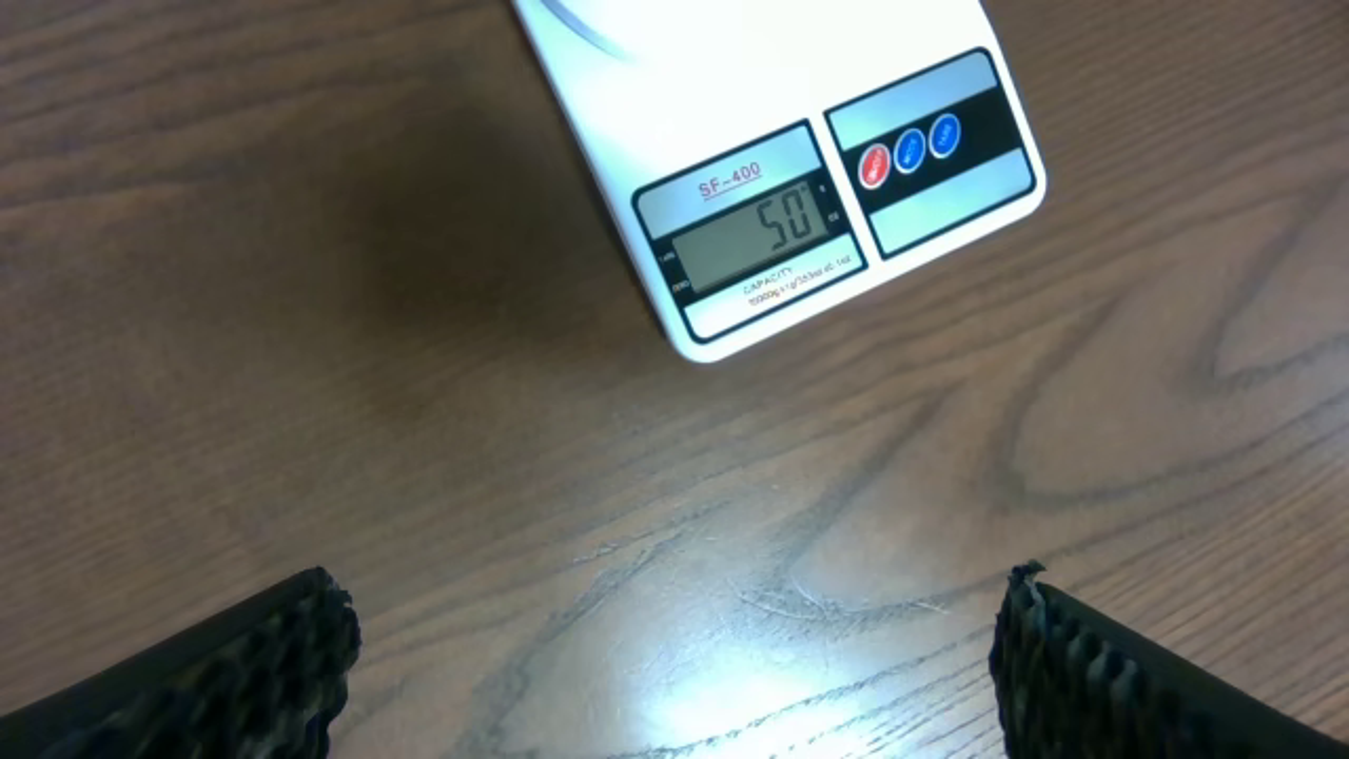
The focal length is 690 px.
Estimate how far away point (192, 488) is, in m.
0.221
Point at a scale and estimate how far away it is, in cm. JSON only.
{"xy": [804, 129], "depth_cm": 23.2}
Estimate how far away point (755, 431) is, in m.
0.245
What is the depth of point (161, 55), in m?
0.229
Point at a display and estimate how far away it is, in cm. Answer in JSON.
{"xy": [770, 228], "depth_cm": 23.1}
